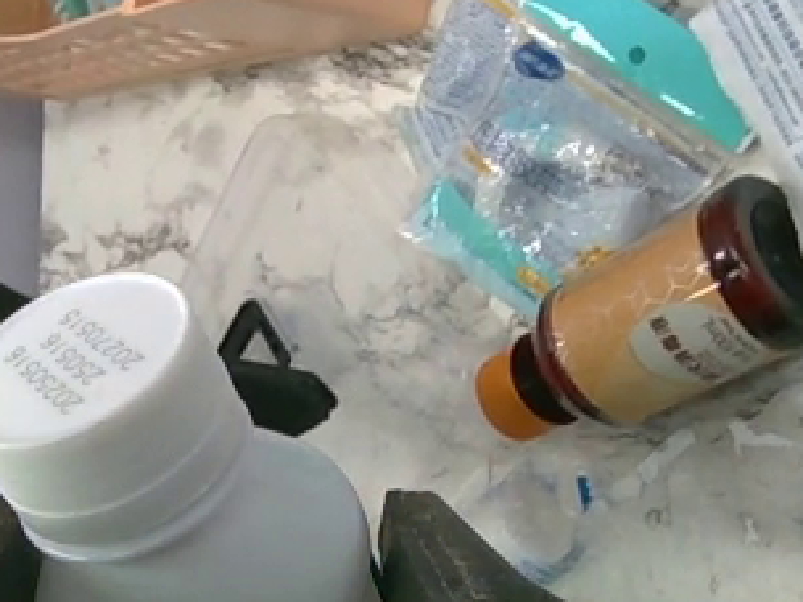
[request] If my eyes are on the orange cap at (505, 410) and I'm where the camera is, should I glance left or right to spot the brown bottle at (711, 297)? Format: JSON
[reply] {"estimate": "right"}
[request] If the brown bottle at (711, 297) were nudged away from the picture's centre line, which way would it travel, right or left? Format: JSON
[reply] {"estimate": "right"}
